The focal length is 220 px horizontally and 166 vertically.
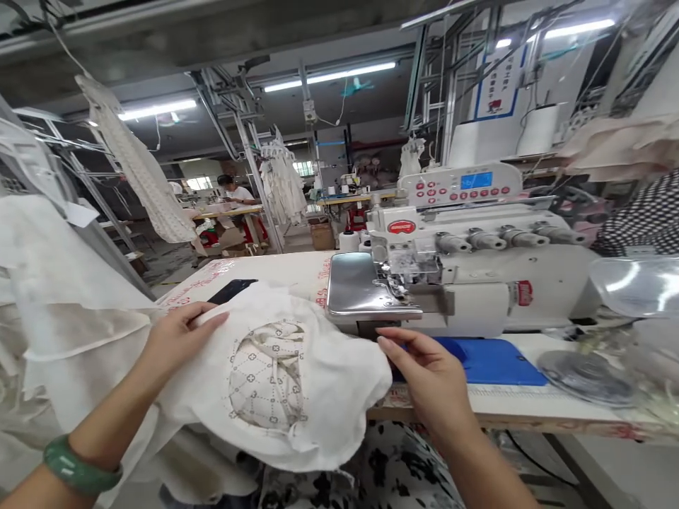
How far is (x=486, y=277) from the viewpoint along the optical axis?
1.035ft

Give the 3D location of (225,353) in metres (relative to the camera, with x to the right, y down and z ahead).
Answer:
(-0.147, 0.171, 0.269)

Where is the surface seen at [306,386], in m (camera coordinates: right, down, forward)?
(-0.038, 0.194, 0.245)

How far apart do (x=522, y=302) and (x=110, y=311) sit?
0.539 meters

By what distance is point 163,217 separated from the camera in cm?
105.5

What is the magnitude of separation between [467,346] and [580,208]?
27.4 cm

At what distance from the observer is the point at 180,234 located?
3.634ft

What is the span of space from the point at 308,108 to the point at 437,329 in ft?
7.790

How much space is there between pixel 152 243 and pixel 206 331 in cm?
476.9

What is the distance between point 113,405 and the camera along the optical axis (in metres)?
0.173

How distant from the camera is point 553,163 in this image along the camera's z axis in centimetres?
50.2

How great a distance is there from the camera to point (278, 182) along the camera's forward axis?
246.5cm

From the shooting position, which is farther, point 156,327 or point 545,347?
point 545,347

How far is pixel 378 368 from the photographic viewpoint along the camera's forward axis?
24.5cm

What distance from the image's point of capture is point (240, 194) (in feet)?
8.898

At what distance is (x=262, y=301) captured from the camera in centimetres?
30.8

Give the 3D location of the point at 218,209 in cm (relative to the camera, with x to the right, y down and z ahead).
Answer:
(-127.5, -63.1, 215.3)

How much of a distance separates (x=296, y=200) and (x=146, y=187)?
162.1cm

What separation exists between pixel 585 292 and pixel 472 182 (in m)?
0.241
